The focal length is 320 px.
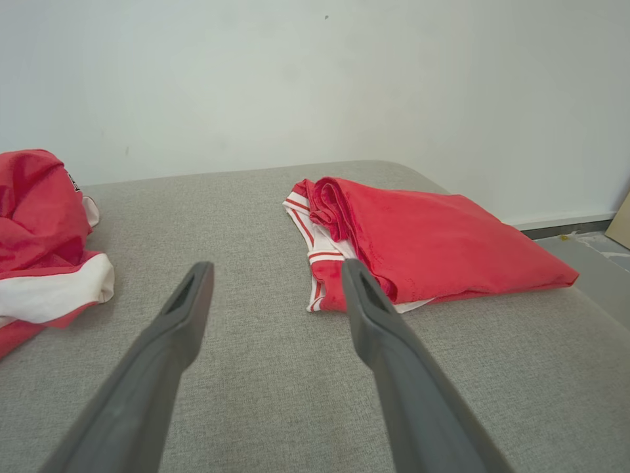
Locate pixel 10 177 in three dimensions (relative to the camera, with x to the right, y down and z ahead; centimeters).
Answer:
(-21.5, -4.3, 21.0)

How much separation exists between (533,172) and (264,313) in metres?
0.82

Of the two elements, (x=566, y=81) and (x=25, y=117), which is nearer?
(x=25, y=117)

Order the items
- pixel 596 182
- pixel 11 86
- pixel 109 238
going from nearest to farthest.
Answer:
pixel 109 238
pixel 11 86
pixel 596 182

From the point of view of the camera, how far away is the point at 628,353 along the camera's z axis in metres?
0.23

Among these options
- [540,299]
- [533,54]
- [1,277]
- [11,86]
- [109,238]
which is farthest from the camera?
[533,54]

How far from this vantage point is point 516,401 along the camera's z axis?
19.4cm

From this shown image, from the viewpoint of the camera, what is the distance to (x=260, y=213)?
34.8 centimetres

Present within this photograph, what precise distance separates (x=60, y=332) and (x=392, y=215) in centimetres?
27.7

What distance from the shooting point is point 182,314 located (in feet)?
0.27

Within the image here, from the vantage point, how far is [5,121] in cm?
50.7

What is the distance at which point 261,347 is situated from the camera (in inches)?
8.20

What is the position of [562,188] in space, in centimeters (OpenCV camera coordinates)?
(61.3, -11.9, 84.7)

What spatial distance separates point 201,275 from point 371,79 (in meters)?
0.62

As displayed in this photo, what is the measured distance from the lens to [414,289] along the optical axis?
0.23 metres

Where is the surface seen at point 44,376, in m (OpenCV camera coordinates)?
(-0.170, 0.087, 0.180)

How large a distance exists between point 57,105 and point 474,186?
2.803 feet

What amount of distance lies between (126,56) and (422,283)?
57.6 centimetres

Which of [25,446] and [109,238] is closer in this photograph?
[25,446]

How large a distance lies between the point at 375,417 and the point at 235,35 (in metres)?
0.59

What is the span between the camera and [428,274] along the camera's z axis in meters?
0.24

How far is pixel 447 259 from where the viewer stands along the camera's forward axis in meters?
0.26

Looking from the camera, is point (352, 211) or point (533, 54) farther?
point (533, 54)
